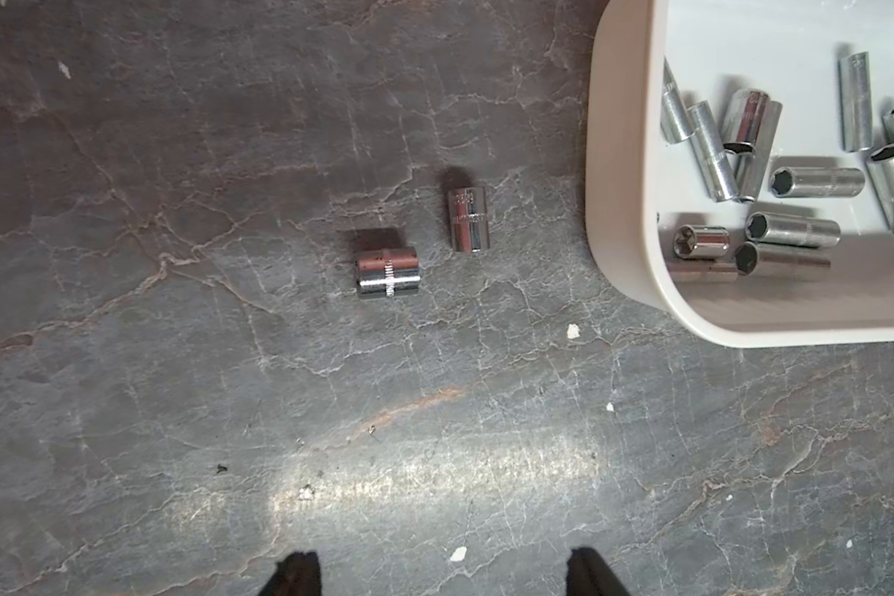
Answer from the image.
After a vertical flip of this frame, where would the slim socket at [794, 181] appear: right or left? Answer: right
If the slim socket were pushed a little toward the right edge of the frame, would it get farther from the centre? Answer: yes
